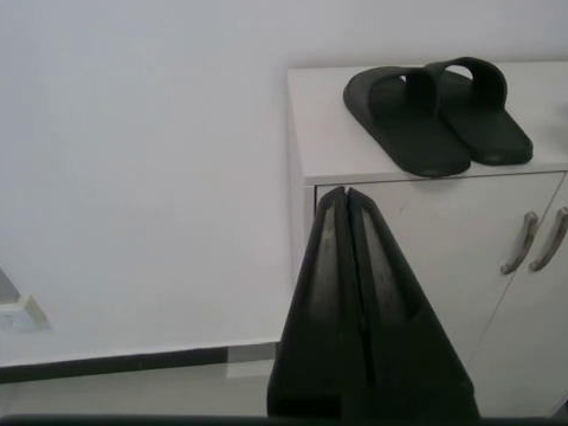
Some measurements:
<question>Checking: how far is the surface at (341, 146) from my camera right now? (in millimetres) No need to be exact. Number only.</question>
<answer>301</answer>
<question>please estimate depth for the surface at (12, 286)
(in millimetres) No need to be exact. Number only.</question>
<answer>641</answer>
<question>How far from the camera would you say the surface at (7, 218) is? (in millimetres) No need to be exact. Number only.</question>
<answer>563</answer>
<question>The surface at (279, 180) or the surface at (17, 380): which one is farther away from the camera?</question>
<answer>surface at (17, 380)</answer>
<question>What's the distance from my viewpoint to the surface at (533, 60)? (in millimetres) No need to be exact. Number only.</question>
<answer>478</answer>
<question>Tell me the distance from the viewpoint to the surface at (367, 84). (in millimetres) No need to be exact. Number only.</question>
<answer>325</answer>
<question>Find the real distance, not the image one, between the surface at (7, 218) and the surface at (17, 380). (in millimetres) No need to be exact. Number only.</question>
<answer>419</answer>
